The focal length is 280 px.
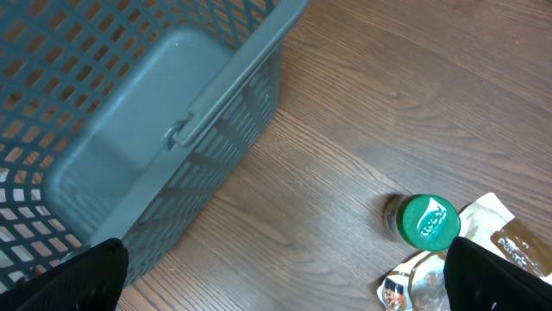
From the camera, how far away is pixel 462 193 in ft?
1.330

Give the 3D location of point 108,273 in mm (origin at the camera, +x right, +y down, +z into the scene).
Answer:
(-52, 36, 86)

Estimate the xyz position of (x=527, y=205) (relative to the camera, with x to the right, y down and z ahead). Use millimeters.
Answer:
(357, 69, 395)

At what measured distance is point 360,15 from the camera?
467 millimetres

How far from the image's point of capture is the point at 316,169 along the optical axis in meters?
0.431

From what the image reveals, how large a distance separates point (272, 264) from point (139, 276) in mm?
180

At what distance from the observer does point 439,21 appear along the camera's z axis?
453 mm

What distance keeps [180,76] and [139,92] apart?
0.231ft

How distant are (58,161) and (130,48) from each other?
0.200 m

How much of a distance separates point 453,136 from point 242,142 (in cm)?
31.6

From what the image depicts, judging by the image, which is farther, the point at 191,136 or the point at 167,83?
the point at 167,83

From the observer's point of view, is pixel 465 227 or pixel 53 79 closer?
pixel 53 79

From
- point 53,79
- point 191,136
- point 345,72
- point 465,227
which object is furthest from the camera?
point 345,72

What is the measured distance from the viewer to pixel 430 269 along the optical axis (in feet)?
1.252

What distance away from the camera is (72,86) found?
0.381 metres

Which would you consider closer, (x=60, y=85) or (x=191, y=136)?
(x=191, y=136)

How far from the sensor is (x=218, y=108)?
0.627ft

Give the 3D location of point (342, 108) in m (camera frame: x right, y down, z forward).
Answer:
(0.104, -0.076, 0.443)

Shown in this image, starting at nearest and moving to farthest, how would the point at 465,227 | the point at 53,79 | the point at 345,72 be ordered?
the point at 53,79 < the point at 465,227 < the point at 345,72

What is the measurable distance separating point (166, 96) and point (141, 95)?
1.55 inches

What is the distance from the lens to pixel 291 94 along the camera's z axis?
0.455 meters

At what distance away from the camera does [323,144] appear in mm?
436

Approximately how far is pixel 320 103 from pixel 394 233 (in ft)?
0.724
